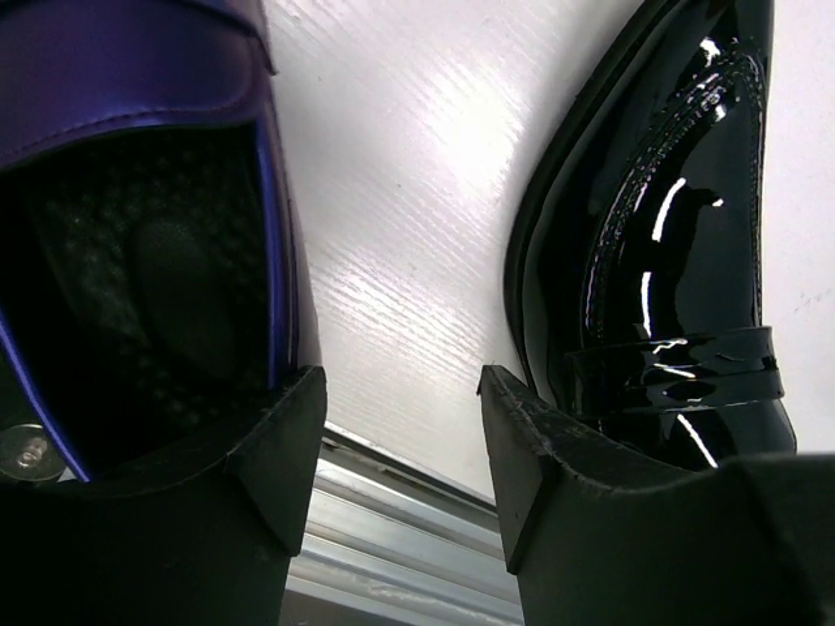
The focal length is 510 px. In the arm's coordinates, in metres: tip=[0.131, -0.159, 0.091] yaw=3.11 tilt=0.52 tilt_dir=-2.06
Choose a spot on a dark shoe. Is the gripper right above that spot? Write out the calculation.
Dark shoe: pixel (633, 268)
Going straight down, the gripper lands at: (359, 280)
Offset right in the image ~ 0.102 m
Offset up in the image ~ 0.012 m
Image right, in the arm's axes = (cos(yaw), sin(yaw)) = (cos(3.11), sin(3.11)) = (-1.000, 0.032)
Image up, in the arm's axes = (-sin(yaw), cos(yaw)) = (-0.032, -1.000)
Move = offset right * image right + offset up * image up = 0.102 * (-1.000, 0.032) + 0.012 * (-0.032, -1.000) = (-0.102, -0.009) m
New position = tip + move = (0.131, -0.159) + (-0.102, -0.009) = (0.029, -0.168) m
Distance to move = sqrt((-0.102)**2 + (-0.009)**2) = 0.102 m
Lined up (within 0.02 m)? 0.102 >= 0.02, so no
